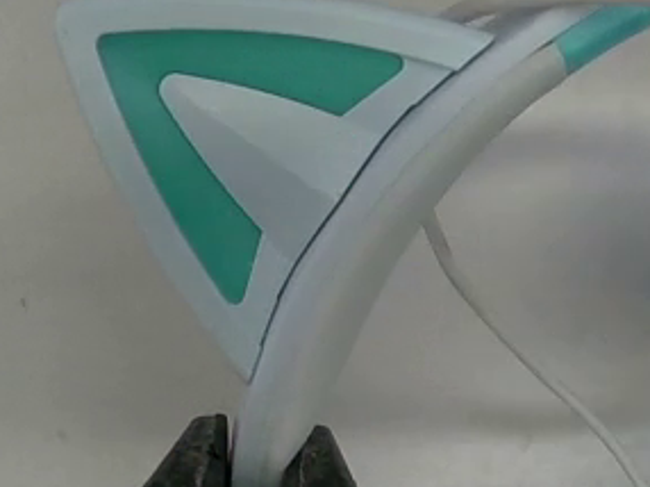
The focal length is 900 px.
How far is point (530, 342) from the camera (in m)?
0.30
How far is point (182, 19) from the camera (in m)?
0.11
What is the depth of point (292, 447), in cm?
12.2
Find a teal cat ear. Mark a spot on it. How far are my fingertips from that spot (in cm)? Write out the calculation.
Where the fingertips would meet: at (266, 443), depth ≈ 14.9 cm
Teal cat ear: at (237, 108), depth ≈ 11.5 cm
Ahead = object depth - fingertip depth = 11.5 - 14.9 = -3.4 cm
Right of the fingertips ≈ -0.3 cm
Down from the fingertips ≈ -4.7 cm
Distance = √(ahead² + right² + down²) = √((-3.4)² + (-0.3)² + (-4.7)²) = 5.8 cm
